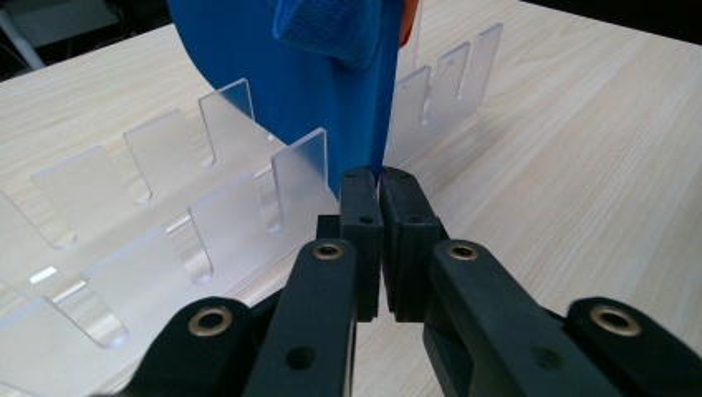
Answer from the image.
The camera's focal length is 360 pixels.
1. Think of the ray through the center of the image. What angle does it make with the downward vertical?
41 deg
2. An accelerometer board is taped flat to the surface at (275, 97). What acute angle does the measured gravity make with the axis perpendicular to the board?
80 deg
